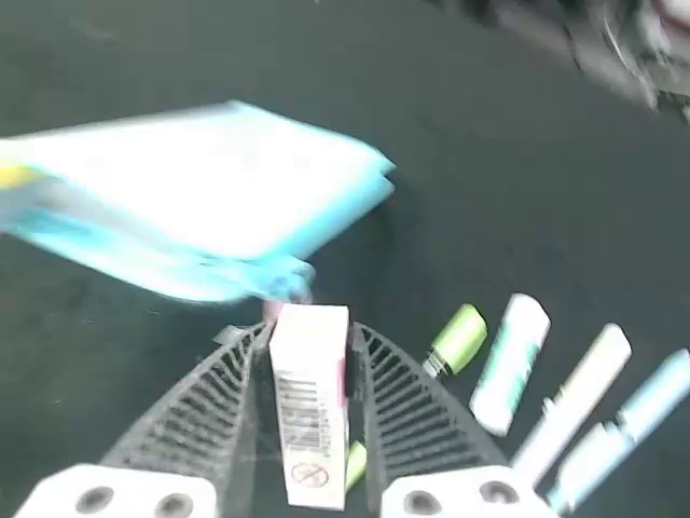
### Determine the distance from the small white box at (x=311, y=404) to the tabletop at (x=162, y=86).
~33.0 cm.

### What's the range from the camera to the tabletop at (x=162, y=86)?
~37.9 cm.

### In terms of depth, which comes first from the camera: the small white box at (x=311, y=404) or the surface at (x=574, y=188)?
The small white box at (x=311, y=404).

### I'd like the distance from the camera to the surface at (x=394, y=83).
~39.9 cm.

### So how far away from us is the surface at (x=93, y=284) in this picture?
~31.7 cm.

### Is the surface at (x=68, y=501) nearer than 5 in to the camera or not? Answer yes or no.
Yes.

